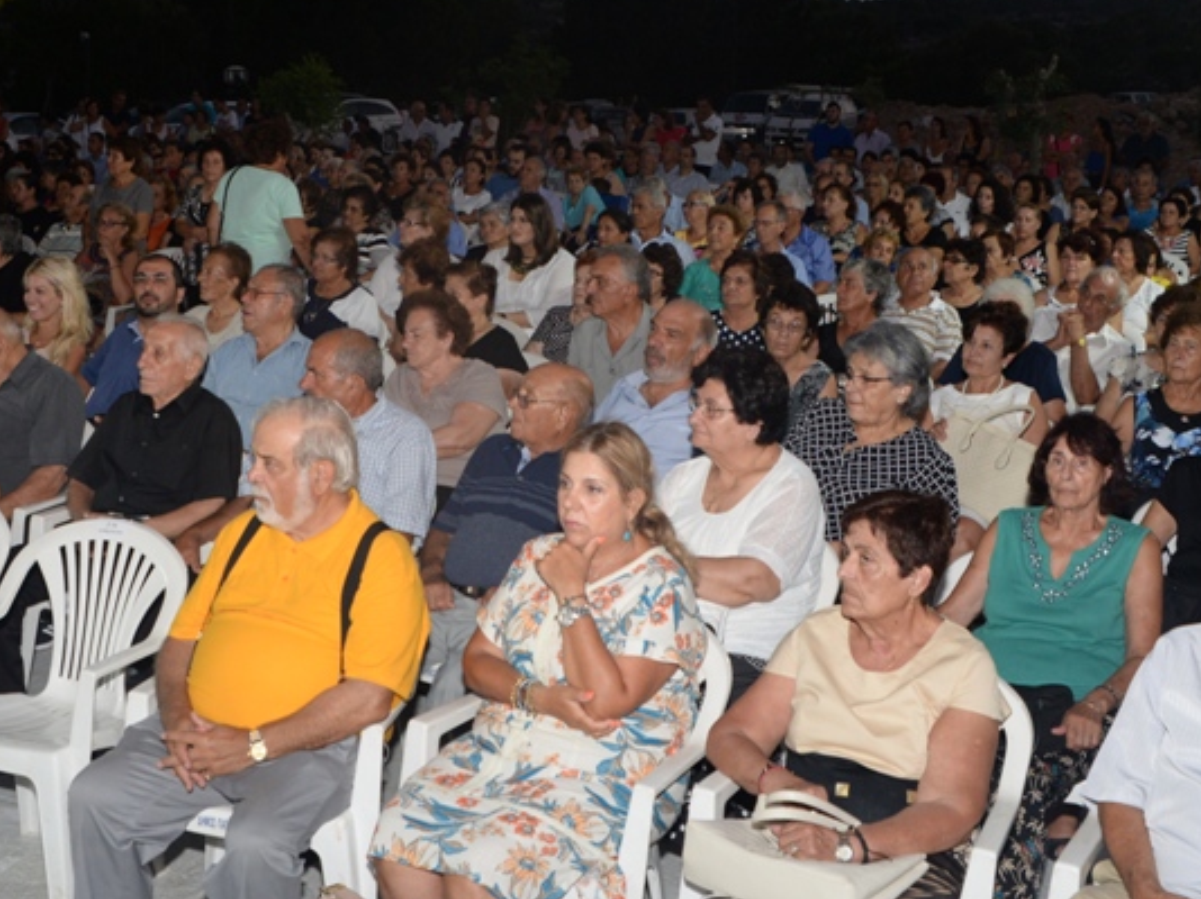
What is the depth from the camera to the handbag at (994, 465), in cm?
450.3
